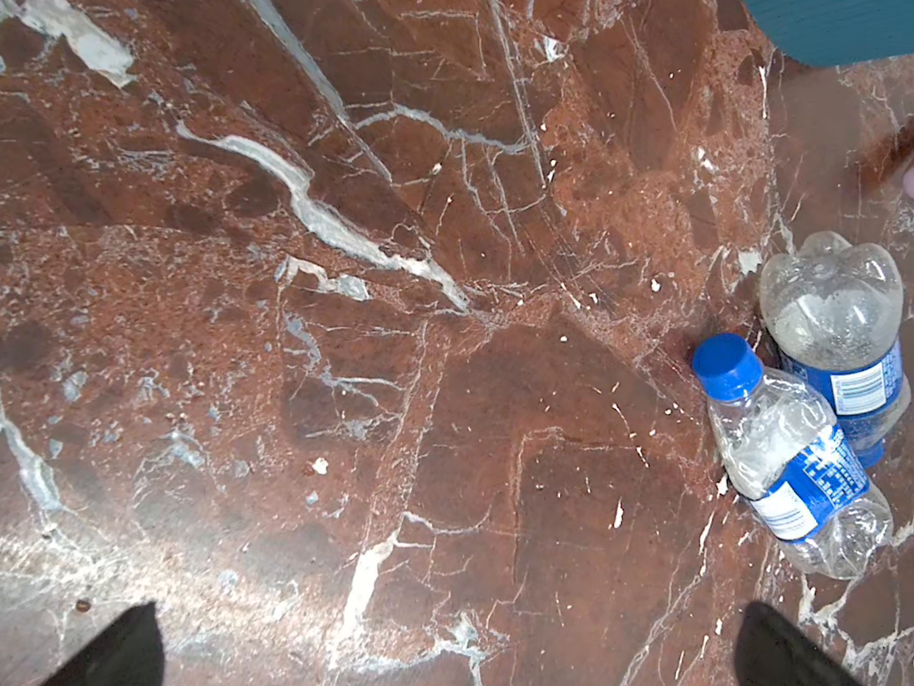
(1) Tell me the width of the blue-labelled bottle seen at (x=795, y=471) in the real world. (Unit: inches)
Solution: 2.5 inches.
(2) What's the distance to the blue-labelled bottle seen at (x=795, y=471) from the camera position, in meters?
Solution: 0.322 meters.
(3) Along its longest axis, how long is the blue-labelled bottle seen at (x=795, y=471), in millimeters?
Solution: 161 millimeters.
